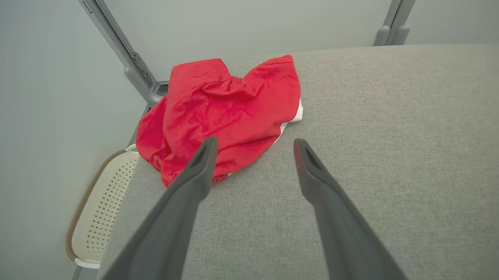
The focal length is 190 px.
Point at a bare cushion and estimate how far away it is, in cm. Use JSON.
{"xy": [389, 136], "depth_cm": 23.9}
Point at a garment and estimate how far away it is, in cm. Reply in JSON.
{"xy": [226, 109], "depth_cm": 27.7}
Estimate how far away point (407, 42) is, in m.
0.689
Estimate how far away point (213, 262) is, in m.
0.192
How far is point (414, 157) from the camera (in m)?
0.218
